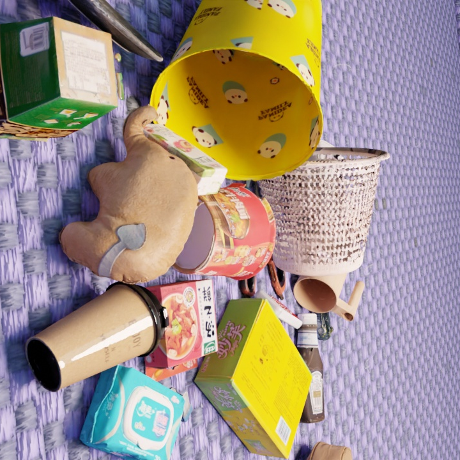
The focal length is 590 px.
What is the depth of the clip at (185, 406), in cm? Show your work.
Edges: (172, 387), (185, 421)
Physical size parallel to the image plane ≈ 5.0 cm
Apparent size = √((185 - 172)² + (421 - 387)²) = 36 px
Distance = focal length · physical size / apparent size = 590 · 5.0 / 36 = 81.9 cm
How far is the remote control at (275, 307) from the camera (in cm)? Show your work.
Edges: (258, 291), (299, 327)
Physical size parallel to the image plane ≈ 9.3 cm
Apparent size = √((299 - 258)² + (327 - 291)²) = 55 px
Distance = focal length · physical size / apparent size = 590 · 9.3 / 55 = 99.8 cm
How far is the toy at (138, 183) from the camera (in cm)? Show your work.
Edges: (155, 110), (78, 264)
Physical size parallel to the image plane ≈ 20.2 cm
Apparent size = √((155 - 78)² + (264 - 110)²) = 172 px
Distance = focal length · physical size / apparent size = 590 · 20.2 / 172 = 69.3 cm
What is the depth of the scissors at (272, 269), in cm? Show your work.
Edges: (257, 182), (249, 297)
Physical size parallel to the image plane ≈ 20.1 cm
Apparent size = √((257 - 249)² + (297 - 182)²) = 115 px
Distance = focal length · physical size / apparent size = 590 · 20.1 / 115 = 103.1 cm
